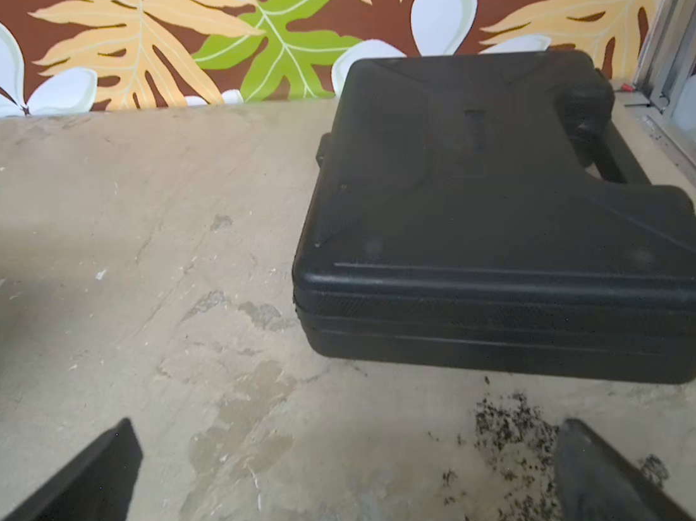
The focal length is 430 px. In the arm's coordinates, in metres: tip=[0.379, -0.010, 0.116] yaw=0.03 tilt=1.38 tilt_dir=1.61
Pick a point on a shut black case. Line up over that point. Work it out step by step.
Shut black case: pixel (491, 225)
Spot straight below the gripper: below the picture
Offset right in the picture ~ 0.066 m
Offset up in the picture ~ 0.109 m
Picture right, in the arm's axes = (cos(yaw), sin(yaw)) = (cos(0.03), sin(0.03)) = (1.000, 0.030)
Picture up, in the arm's axes = (-sin(yaw), cos(yaw)) = (-0.030, 1.000)
Move = offset right * picture right + offset up * picture up = 0.066 * (1.000, 0.030) + 0.109 * (-0.030, 1.000) = (0.063, 0.111) m
Target = tip + move = (0.379, -0.010) + (0.063, 0.111) = (0.442, 0.101) m
Length of the move = sqrt(0.063**2 + 0.111**2) = 0.128 m
Lined up before moving (within 0.02 m)? 0.128 >= 0.02, so no
